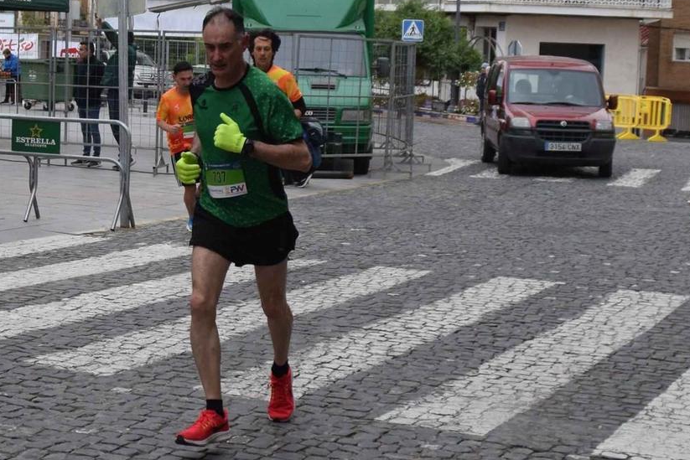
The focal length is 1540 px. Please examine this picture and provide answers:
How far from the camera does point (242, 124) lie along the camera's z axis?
660 cm

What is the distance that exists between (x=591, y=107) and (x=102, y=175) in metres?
7.89

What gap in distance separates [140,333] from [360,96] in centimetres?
1333

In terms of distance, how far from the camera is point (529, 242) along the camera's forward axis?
1452 centimetres

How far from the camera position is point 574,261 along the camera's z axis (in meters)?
13.2

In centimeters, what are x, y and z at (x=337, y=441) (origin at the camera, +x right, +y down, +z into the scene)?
(-4, 93, 681)

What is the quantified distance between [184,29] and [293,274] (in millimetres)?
24249

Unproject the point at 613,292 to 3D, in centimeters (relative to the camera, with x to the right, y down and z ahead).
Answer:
(198, 46, 1155)

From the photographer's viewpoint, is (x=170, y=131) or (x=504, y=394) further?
(x=170, y=131)

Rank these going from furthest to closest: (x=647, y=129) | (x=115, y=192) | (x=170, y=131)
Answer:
1. (x=647, y=129)
2. (x=115, y=192)
3. (x=170, y=131)

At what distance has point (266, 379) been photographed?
26.4ft

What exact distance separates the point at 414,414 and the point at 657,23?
5799 cm

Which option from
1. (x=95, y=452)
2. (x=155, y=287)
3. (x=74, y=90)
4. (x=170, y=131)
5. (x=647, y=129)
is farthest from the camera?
(x=647, y=129)

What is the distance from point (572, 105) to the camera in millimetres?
23786

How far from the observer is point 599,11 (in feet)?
173

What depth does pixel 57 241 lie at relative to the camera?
527 inches

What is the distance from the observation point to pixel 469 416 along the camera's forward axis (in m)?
7.37

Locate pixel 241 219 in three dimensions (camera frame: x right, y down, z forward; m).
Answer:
(-0.45, -0.05, 6.60)

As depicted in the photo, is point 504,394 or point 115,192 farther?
point 115,192

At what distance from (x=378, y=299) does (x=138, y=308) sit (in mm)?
1779

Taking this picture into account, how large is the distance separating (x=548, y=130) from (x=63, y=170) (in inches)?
288

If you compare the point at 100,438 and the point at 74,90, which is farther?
the point at 74,90

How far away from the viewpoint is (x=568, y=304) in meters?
10.9
